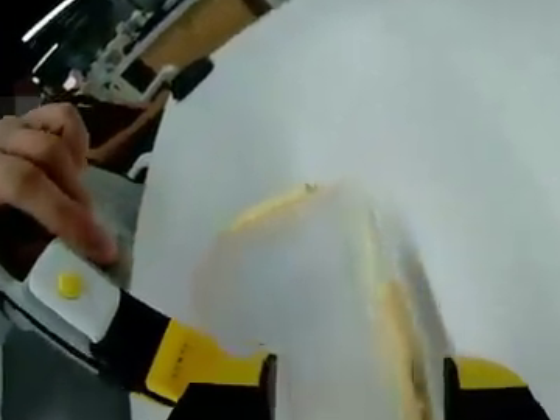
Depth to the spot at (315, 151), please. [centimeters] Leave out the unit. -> 27.6
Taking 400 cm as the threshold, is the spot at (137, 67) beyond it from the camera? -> No
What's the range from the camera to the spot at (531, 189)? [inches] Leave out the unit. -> 5.9
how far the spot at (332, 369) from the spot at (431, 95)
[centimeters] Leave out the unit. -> 21.1
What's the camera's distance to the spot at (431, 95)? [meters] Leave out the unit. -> 0.225
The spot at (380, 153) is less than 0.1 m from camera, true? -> No
